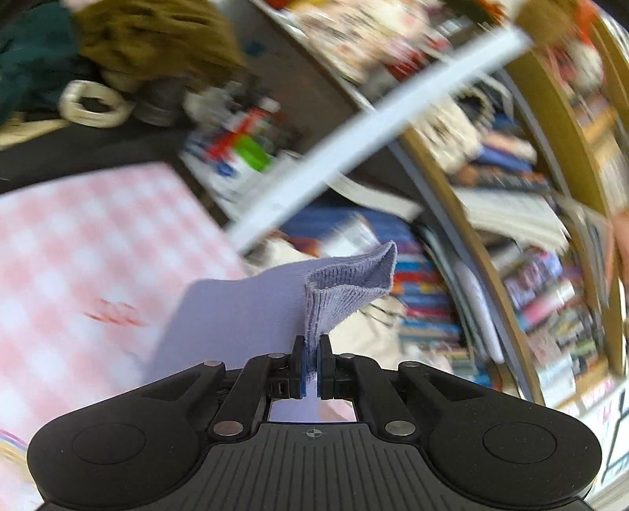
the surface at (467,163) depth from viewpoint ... 43.5cm
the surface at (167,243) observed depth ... 34.3cm
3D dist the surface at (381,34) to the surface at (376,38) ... 1.1cm
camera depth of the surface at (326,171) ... 40.6cm
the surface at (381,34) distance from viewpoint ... 31.5cm
